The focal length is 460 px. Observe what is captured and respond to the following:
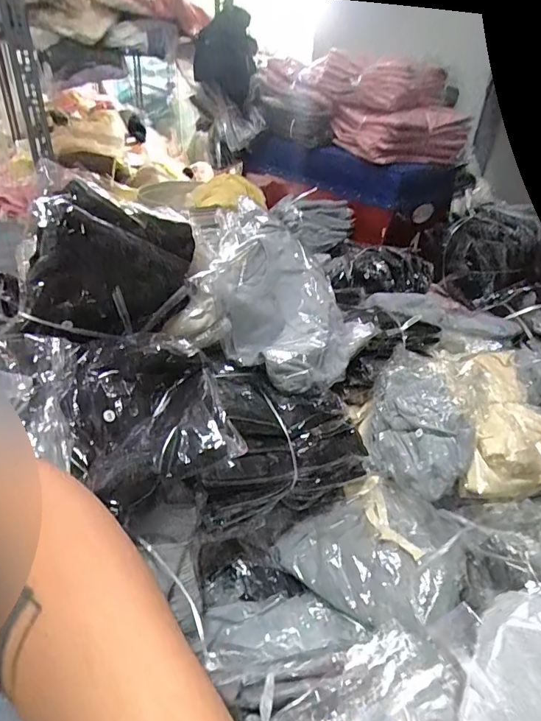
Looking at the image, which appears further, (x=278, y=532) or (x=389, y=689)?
(x=278, y=532)

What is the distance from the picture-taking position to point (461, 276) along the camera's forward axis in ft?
3.75

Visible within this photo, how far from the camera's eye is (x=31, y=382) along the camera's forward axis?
0.49 metres

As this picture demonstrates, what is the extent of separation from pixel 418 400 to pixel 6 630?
54.9cm

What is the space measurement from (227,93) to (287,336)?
885mm

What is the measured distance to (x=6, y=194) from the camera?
1.62 metres

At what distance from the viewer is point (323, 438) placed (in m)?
0.57

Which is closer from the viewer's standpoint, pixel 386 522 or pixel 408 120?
pixel 386 522

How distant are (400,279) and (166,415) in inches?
26.97

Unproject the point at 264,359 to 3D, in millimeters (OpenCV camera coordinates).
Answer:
(-7, -1, 570)

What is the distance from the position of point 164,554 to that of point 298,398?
0.24 m

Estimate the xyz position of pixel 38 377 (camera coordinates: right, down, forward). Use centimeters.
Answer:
(-25.1, 1.9, 49.8)

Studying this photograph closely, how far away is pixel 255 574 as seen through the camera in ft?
1.92

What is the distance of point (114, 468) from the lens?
1.536 feet

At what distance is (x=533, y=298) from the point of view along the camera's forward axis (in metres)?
1.04

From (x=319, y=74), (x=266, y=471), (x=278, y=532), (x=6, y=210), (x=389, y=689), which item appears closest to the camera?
(x=389, y=689)

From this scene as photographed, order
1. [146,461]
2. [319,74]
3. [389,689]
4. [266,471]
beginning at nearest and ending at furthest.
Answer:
[389,689] < [146,461] < [266,471] < [319,74]

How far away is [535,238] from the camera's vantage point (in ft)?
3.54

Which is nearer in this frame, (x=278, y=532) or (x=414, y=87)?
(x=278, y=532)

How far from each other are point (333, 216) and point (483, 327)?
433mm

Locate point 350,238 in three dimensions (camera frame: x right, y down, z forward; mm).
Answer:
(195, -294, 1124)

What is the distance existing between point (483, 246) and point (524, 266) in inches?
4.37

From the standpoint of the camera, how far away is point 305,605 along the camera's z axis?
568mm
